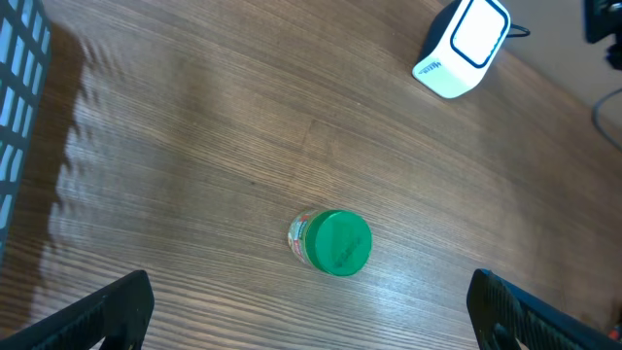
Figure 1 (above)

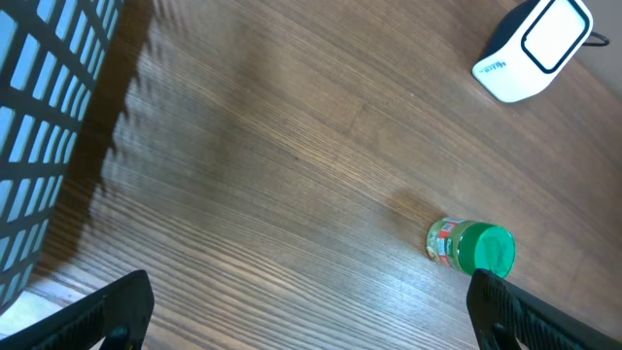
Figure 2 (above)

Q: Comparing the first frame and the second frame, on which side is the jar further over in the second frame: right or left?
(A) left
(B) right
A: (B) right
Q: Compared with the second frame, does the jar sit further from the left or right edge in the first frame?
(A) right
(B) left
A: (A) right
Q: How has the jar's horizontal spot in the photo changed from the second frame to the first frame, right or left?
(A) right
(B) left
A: (B) left
